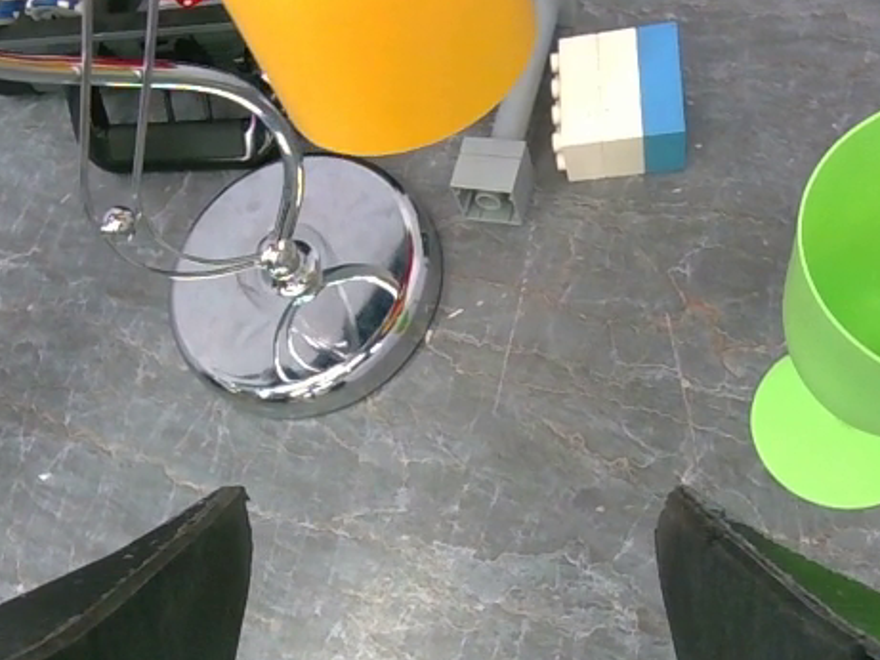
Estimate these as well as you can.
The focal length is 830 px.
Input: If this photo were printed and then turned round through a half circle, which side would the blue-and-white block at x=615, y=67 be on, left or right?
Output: left
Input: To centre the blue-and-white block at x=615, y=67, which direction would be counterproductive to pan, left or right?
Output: left
